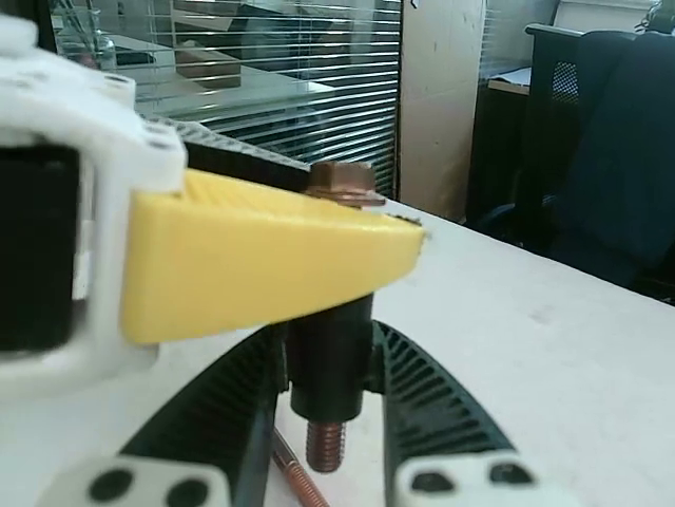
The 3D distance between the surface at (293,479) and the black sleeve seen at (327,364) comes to 5.3in.
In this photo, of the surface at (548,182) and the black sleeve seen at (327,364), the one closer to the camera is the black sleeve seen at (327,364).
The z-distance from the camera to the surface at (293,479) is 8.9in.
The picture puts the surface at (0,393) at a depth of 2.5in.
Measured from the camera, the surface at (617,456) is 10.5in away.
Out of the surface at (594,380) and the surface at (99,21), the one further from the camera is the surface at (99,21).
